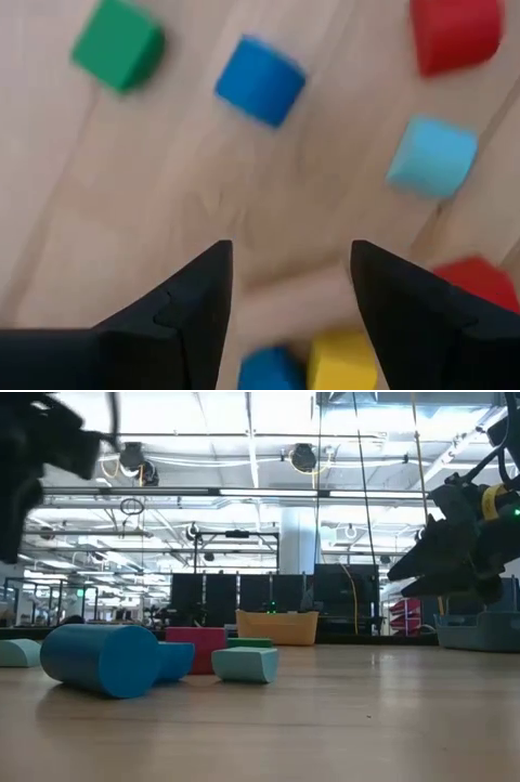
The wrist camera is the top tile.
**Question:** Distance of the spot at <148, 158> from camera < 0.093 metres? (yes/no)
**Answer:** no

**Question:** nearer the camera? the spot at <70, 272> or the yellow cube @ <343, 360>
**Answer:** yellow cube @ <343, 360>

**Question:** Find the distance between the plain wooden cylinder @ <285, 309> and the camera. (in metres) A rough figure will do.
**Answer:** 0.18

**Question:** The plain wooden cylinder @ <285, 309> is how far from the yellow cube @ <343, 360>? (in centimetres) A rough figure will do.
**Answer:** 4

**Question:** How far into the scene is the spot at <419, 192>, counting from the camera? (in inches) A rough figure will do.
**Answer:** 7

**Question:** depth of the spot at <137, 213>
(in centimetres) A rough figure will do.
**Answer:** 20

